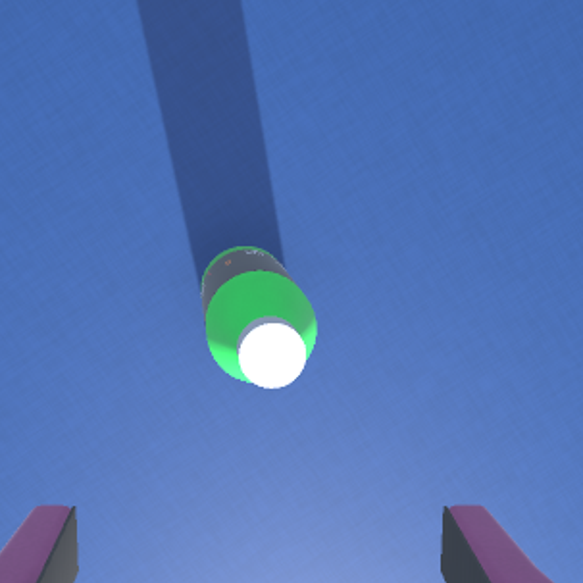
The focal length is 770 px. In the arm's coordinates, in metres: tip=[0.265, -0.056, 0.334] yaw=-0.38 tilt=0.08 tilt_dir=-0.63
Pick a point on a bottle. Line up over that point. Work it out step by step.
Bottle: pixel (256, 318)
Where the gripper would land: (204, 259)
Offset right in the image ≈ 0.020 m
Offset up in the image ≈ -0.007 m
Image right, in the arm's axes = (cos(yaw), sin(yaw)) = (cos(-0.38), sin(-0.38)) = (0.929, -0.371)
Image up, in the arm's axes = (-sin(yaw), cos(yaw)) = (0.371, 0.929)
Move = offset right · image right + offset up · image up = 0.020 · (0.929, -0.371) + (-0.007) · (0.371, 0.929) = (0.016, -0.014) m
New position = tip + move = (0.265, -0.056) + (0.016, -0.014) = (0.281, -0.070) m
Distance to move = √(0.016² + (-0.014)²) = 0.021 m
Lined up already (within 0.02 m)? 0.021 ≥ 0.02, so no
